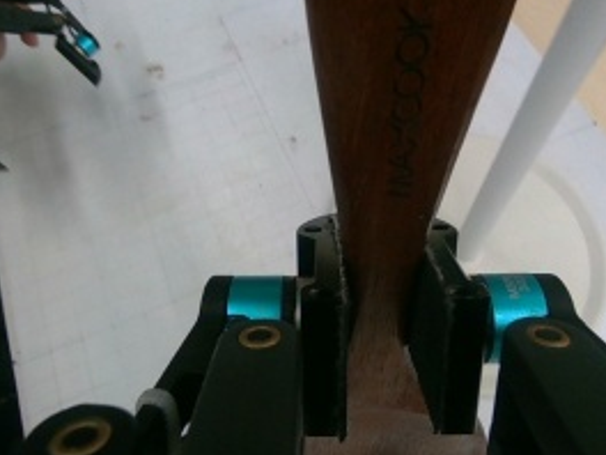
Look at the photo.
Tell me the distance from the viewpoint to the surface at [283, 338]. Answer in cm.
6.7 cm
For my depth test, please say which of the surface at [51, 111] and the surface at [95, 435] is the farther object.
The surface at [51, 111]
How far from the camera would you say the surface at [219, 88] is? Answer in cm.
46.3 cm
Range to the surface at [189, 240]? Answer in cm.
39.8 cm
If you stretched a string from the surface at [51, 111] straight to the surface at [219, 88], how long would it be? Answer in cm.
15.4 cm
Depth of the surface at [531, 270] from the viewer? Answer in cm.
36.0 cm
